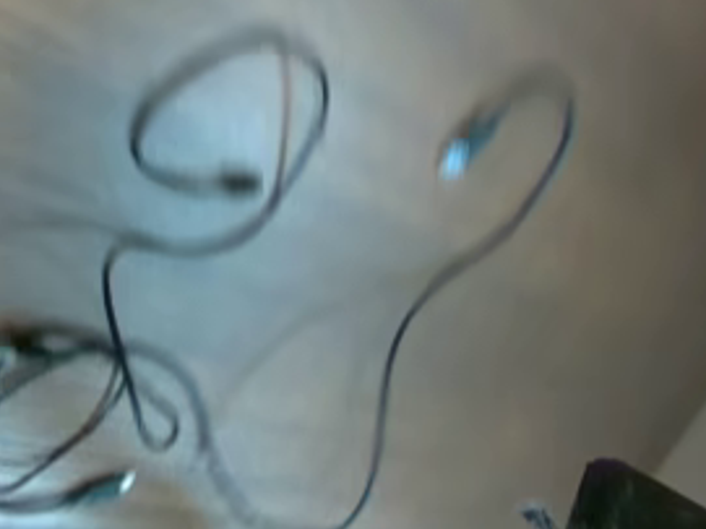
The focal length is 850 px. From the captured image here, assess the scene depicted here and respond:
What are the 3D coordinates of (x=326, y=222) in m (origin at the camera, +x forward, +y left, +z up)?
(0.509, 0.017, 0.025)

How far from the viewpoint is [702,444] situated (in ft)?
3.396

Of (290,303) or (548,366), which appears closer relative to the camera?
(290,303)

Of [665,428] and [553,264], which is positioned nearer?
[553,264]

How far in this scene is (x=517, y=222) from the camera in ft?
2.083

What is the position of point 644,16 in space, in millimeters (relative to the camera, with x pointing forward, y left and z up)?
(610, -194, 169)

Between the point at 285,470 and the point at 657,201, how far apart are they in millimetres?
377

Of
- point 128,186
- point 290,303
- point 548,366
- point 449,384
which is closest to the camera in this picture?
point 128,186

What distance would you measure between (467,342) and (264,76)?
1.034ft

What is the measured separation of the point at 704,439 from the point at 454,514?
1.227 ft

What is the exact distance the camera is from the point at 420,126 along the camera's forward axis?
521 mm

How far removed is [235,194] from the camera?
0.453 metres

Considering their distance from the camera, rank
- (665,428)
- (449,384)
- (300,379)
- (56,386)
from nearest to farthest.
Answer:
(56,386)
(300,379)
(449,384)
(665,428)

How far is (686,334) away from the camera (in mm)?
914

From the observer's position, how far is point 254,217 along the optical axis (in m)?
0.470

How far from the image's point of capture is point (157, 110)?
39.4 cm

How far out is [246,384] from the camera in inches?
21.11

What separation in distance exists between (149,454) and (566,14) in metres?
0.377

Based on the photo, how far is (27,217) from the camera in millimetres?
377

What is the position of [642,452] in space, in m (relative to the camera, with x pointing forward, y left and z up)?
(0.994, -0.297, -0.196)

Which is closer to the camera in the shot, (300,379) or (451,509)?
(300,379)

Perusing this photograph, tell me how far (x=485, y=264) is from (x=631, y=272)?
7.85 inches

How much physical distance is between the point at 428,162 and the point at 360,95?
0.082m
